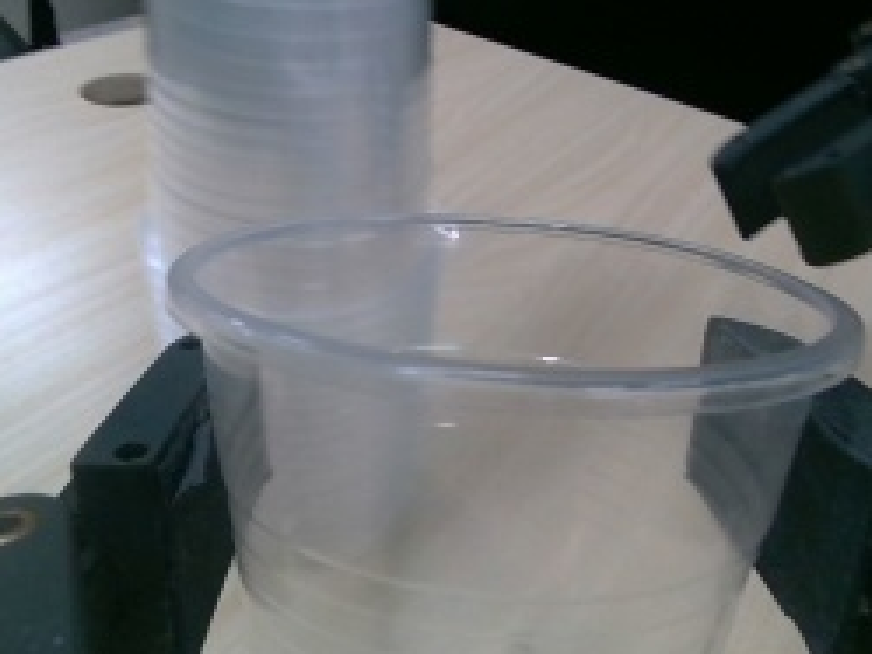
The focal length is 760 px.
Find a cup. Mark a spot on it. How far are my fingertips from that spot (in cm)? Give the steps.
Where the fingertips would meet: pixel (472, 369), depth ≈ 11.2 cm
Cup: pixel (467, 382), depth ≈ 5.8 cm
Forward = object depth - fingertip depth = 5.8 - 11.2 = -5.4 cm
Right of the fingertips ≈ -0.5 cm
Down from the fingertips ≈ -0.2 cm
Total distance = √(forward² + right² + down²) = √((-5.4)² + (-0.5)² + (-0.2)²) = 5.4 cm
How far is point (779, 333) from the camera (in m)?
0.089
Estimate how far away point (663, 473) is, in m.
0.063
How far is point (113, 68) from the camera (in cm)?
47.3
